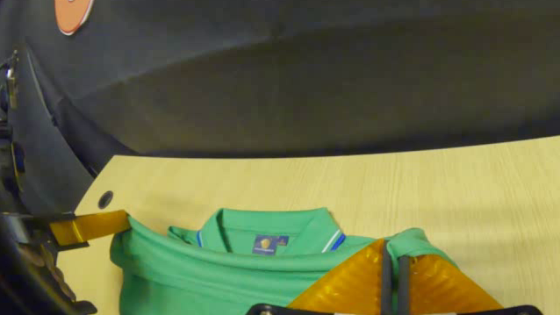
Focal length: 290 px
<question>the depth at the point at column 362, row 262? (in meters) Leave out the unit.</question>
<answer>0.117</answer>
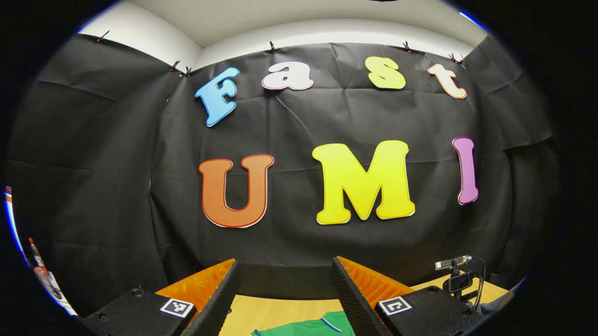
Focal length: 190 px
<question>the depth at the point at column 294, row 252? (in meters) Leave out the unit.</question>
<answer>0.549</answer>
